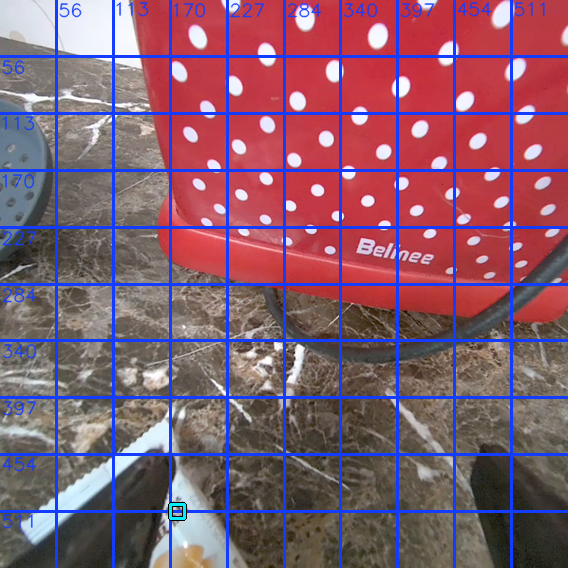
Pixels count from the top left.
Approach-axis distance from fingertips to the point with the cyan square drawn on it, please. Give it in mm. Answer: It's 11 millimeters.
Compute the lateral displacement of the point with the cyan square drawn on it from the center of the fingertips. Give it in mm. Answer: It comes to 58 millimeters to the left.
